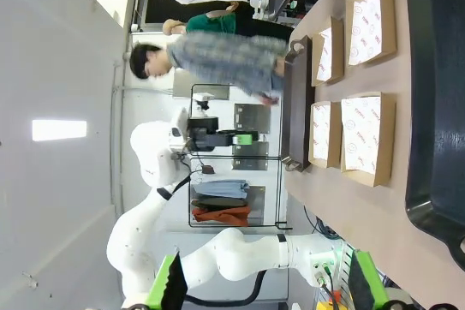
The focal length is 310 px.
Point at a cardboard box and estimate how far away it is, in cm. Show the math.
Location: (331, 160)
Opposite edges: (324, 167), (327, 102)
Apparent size = sqrt((327 - 324)^2 + (167 - 102)^2) = 65 px
Real size ≈ 14.2 cm
Distance = focal length * real size / apparent size = 310 * 14.2 / 65 = 67.7 cm
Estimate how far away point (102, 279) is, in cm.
332.5
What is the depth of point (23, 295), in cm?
175.9
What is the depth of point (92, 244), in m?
3.128
